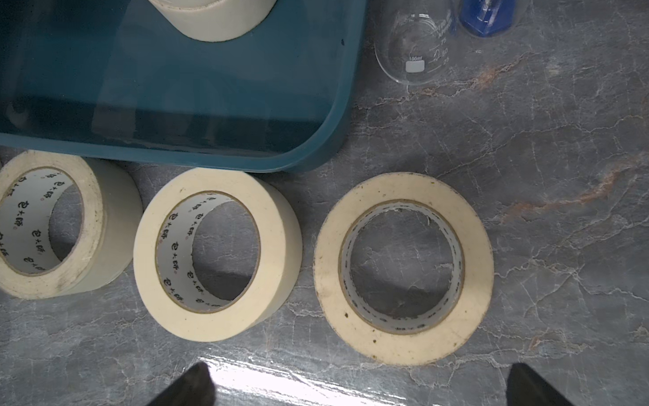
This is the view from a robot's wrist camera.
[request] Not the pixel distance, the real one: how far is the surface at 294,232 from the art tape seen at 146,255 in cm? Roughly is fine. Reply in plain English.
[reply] Around 11 centimeters, point to point.
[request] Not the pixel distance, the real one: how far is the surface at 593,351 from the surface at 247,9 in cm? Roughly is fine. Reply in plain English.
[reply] Around 35 centimeters, point to point.
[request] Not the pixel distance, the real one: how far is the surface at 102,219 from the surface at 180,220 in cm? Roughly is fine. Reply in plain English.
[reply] Around 6 centimeters, point to point.
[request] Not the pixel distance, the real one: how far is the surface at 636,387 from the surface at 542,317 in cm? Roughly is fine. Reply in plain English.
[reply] Around 7 centimeters, point to point.
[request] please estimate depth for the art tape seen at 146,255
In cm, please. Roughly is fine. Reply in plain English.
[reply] Close to 23 centimeters.
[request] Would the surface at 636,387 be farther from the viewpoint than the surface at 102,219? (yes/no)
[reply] no
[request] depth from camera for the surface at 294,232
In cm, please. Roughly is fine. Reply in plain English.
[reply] It's 23 centimeters away.
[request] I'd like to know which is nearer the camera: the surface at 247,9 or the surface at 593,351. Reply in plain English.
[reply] The surface at 593,351 sits closer.
